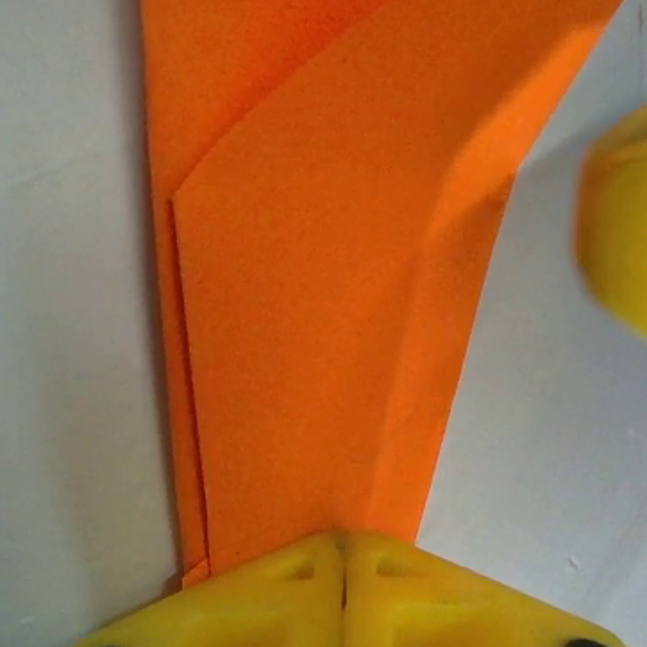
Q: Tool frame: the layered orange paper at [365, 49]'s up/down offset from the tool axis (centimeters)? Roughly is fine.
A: 6 cm up
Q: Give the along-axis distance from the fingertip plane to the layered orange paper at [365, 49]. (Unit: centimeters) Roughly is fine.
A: 1 cm
